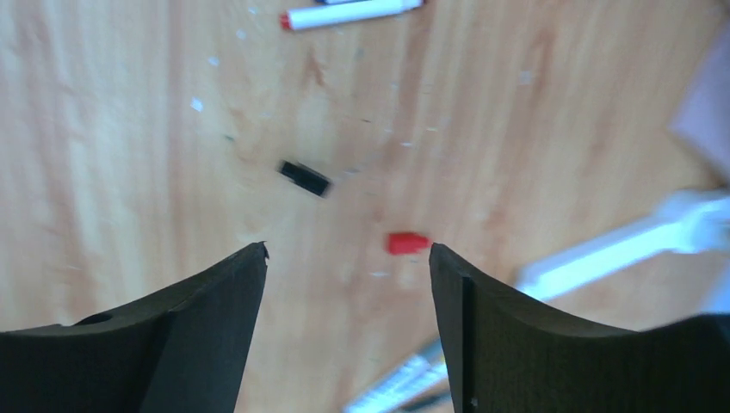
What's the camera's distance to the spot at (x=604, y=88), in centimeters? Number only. 28.2
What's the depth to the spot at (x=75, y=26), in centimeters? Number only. 18.4
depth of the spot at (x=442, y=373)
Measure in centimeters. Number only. 35.2
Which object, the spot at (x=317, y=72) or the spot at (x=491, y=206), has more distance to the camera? spot at (x=491, y=206)
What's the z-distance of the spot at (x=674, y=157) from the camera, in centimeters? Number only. 33.0
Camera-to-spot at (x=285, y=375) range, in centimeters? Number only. 31.1
